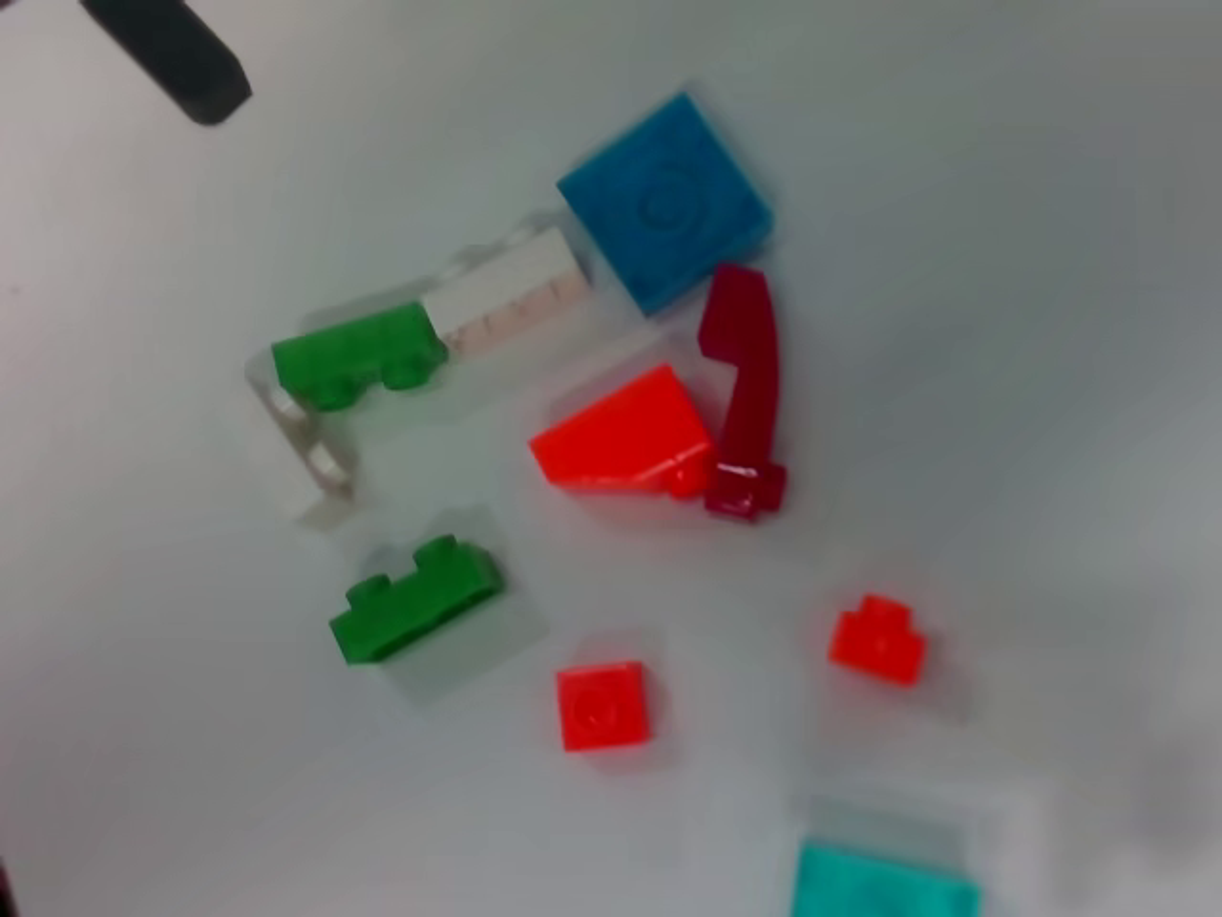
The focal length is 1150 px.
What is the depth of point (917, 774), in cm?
21.8
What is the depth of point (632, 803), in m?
0.23
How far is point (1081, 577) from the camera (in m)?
0.22
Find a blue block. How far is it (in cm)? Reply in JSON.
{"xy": [663, 199], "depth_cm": 23.2}
